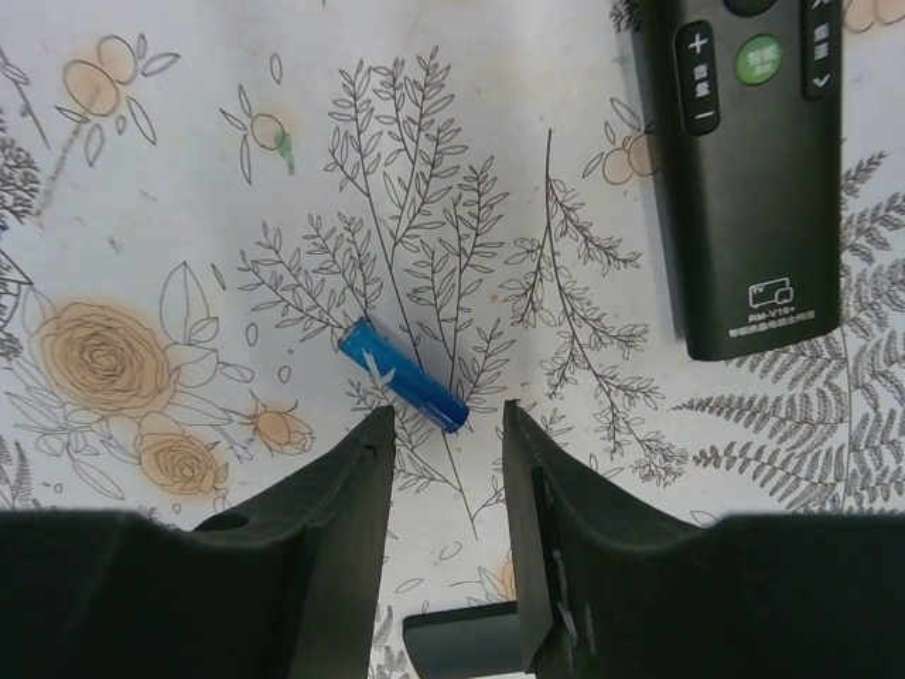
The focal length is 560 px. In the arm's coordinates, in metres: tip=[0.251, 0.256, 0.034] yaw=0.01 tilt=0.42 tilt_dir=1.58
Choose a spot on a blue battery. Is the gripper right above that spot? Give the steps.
Blue battery: pixel (362, 345)
Going straight down, the gripper lands at: (448, 385)
Gap right in the picture ≈ -0.025 m
Gap up in the picture ≈ 0.014 m
Picture right, in the arm's axes = (cos(yaw), sin(yaw)) = (cos(0.01), sin(0.01)) = (1.000, 0.010)
Picture up, in the arm's axes = (-sin(yaw), cos(yaw)) = (-0.010, 1.000)
Move = gap right × picture right + gap up × picture up = -0.025 × (1.000, 0.010) + 0.014 × (-0.010, 1.000) = (-0.025, 0.014) m
Target = tip + move = (0.251, 0.256) + (-0.025, 0.014) = (0.226, 0.270) m
Distance to move = √((-0.025)² + 0.014²) = 0.029 m
Lined up (within 0.02 m)? 0.029 ≥ 0.02, so no
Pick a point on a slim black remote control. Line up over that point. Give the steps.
Slim black remote control: pixel (745, 71)
Going straight down, the gripper lands at: (448, 385)
Gap right in the picture ≈ 0.062 m
Gap up in the picture ≈ 0.084 m
Picture right, in the arm's axes = (cos(yaw), sin(yaw)) = (cos(0.01), sin(0.01)) = (1.000, 0.010)
Picture up, in the arm's axes = (-sin(yaw), cos(yaw)) = (-0.010, 1.000)
Move = gap right × picture right + gap up × picture up = 0.062 × (1.000, 0.010) + 0.084 × (-0.010, 1.000) = (0.061, 0.085) m
Target = tip + move = (0.251, 0.256) + (0.061, 0.085) = (0.312, 0.341) m
Distance to move = √(0.061² + 0.085²) = 0.105 m
Lined up before the move (within 0.02 m)? 0.105 ≥ 0.02, so no
